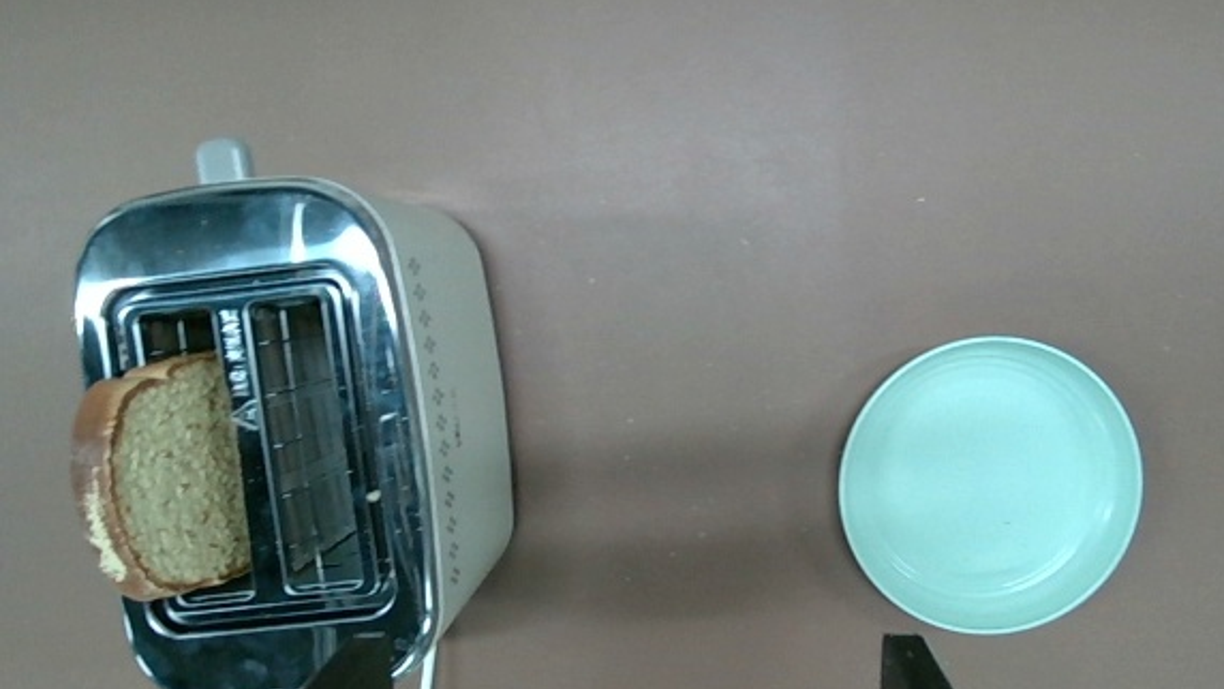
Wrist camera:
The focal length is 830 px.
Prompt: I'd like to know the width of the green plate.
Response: around 20.1 centimeters

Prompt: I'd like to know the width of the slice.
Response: around 7.4 centimeters

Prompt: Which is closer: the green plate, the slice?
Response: the slice

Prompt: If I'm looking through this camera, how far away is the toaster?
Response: around 44.8 centimeters

